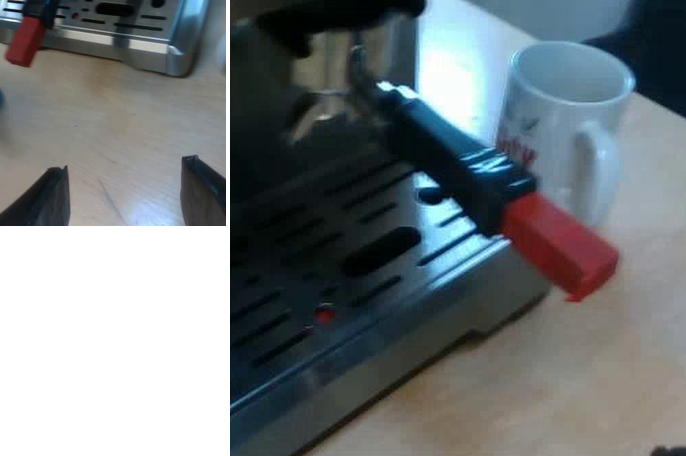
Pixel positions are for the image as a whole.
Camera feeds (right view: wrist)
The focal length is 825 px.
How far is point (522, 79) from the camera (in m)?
0.524
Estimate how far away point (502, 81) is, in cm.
71.0
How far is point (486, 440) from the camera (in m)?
0.441
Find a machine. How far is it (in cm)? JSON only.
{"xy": [232, 327], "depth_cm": 40.0}
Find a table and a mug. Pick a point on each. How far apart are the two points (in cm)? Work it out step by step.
Table: at (668, 368), depth ≈ 49.5 cm
Mug: at (565, 107), depth ≈ 51.1 cm
Offset in the image plane ≈ 17.1 cm
Depth offset = 51.1 - 49.5 = 1.6 cm
Distance = √(offset in the image plane² + depth offset²) = √(17.1² + 1.6²) = 17.2 cm
